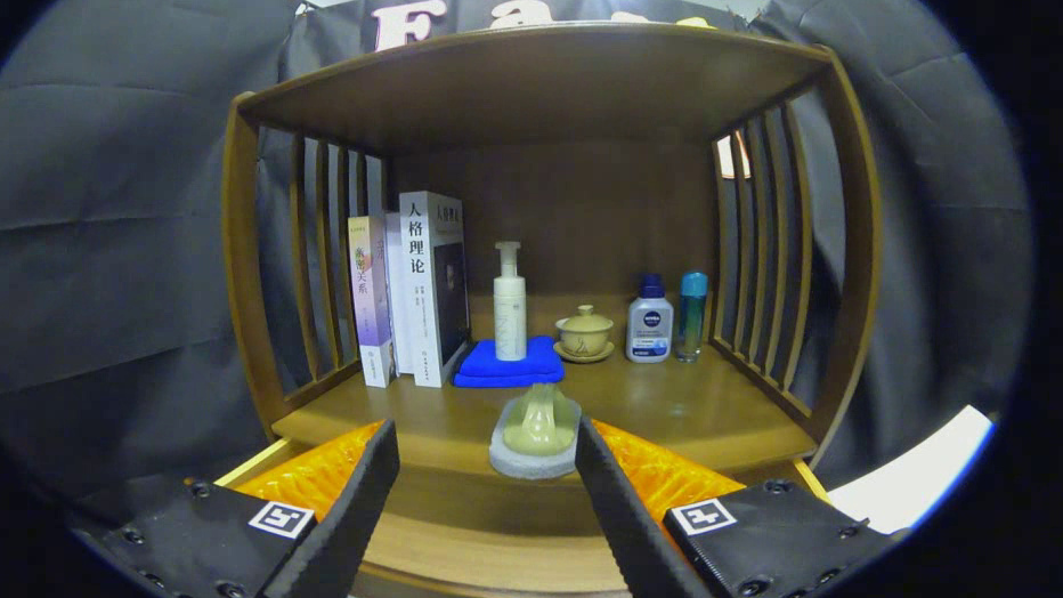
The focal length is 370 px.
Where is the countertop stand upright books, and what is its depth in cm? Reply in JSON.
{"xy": [415, 292], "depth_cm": 43.4}
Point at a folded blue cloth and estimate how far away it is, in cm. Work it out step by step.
Position in the image: (506, 366)
Endpoints: (459, 367), (560, 359)
Size in pixels = sqrt((560 - 459)^2 + (367 - 359)^2) = 101 px
Real size: about 12.7 cm
Distance = focal length * real size / size in pixels = 370 * 12.7 / 101 = 46.5 cm
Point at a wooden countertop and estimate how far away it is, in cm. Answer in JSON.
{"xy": [700, 412], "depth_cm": 32.0}
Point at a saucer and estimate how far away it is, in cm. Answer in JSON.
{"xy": [587, 358], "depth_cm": 48.5}
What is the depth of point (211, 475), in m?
0.63
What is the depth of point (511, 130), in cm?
48.1
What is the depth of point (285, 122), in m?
0.35
